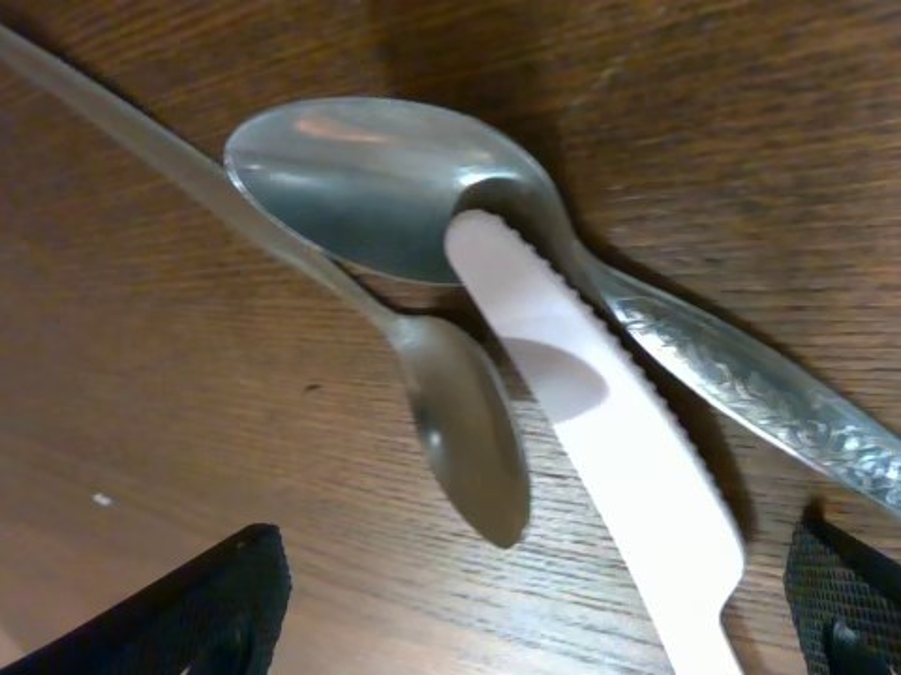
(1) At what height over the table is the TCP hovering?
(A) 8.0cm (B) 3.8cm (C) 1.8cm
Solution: C
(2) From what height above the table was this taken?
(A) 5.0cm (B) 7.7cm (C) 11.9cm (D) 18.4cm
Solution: B
